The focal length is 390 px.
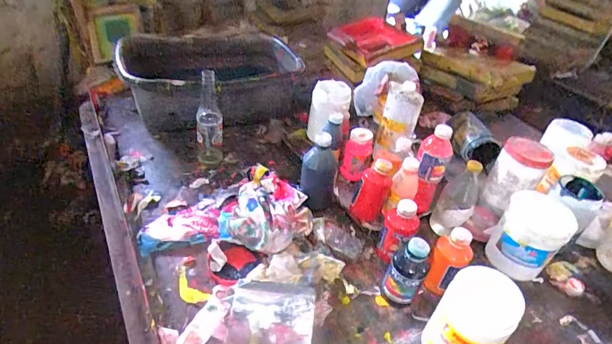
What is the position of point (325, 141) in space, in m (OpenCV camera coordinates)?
(0.038, -0.059, 0.751)

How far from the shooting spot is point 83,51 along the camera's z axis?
2032 millimetres

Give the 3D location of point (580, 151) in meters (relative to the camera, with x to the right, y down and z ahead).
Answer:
(0.644, -0.049, 0.922)

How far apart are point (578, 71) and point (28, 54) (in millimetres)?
2855

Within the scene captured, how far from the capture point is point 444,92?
1283mm

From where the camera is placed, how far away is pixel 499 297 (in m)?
0.521

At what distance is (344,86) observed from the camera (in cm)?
100.3

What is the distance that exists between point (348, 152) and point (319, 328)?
1.426 ft

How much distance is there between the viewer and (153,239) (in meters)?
0.717

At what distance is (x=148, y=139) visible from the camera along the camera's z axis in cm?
94.4

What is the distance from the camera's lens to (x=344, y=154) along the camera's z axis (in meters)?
0.948

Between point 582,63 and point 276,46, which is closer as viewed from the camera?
point 276,46

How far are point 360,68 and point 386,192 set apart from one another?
23.67 inches

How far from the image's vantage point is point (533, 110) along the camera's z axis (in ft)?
6.325

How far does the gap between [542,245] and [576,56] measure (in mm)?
1494

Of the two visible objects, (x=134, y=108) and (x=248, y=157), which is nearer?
(x=248, y=157)

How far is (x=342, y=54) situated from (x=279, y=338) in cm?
96.8

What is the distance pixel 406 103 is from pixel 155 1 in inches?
52.18

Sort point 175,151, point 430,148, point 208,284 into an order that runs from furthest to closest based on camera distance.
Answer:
point 175,151 > point 430,148 > point 208,284

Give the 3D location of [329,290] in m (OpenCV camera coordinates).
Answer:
(0.041, 0.205, 0.675)

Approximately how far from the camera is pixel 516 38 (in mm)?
1394

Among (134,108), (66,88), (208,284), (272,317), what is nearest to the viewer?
(272,317)

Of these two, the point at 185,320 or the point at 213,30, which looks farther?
the point at 213,30
